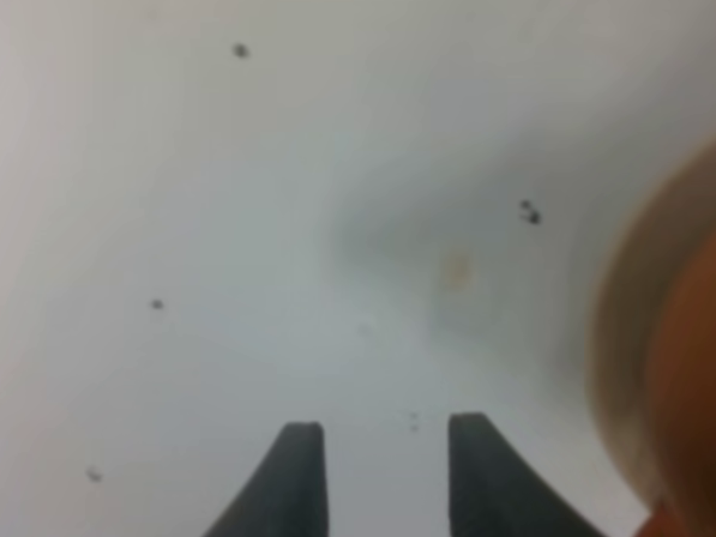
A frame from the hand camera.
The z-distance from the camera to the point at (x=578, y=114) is 14 centimetres.
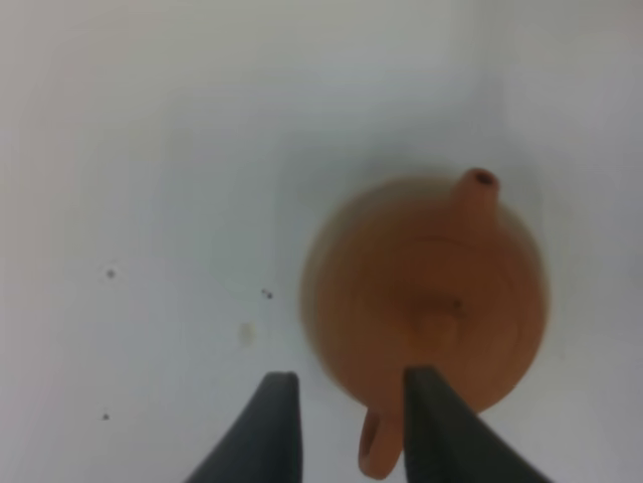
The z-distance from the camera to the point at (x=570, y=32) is 25 centimetres.
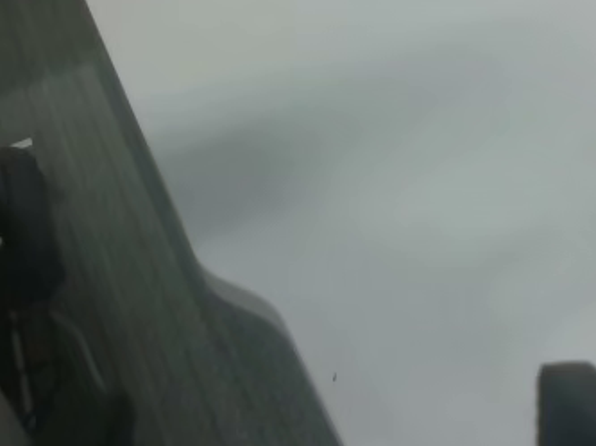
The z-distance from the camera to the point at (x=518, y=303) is 45 centimetres.
